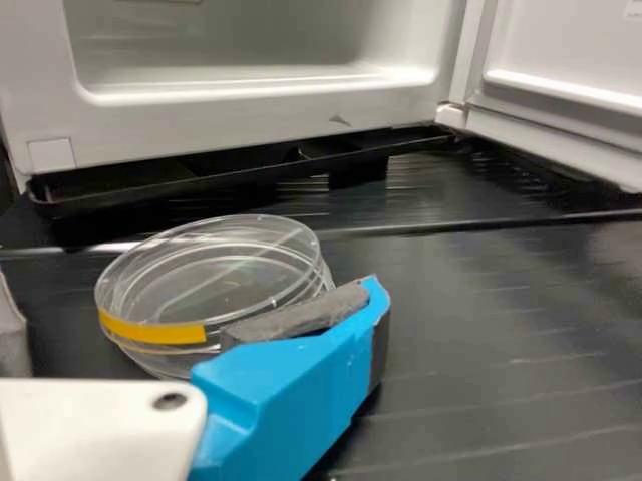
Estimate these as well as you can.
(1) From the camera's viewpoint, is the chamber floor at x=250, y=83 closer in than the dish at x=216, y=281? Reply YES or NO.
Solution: NO
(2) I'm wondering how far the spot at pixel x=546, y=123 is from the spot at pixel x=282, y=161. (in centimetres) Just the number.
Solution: 18.0
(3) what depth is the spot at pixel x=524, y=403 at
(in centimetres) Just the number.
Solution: 16.3
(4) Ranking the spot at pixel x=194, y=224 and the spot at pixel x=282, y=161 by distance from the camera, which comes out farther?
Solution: spot at pixel x=282, y=161
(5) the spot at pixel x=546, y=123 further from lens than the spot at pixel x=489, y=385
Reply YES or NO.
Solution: YES
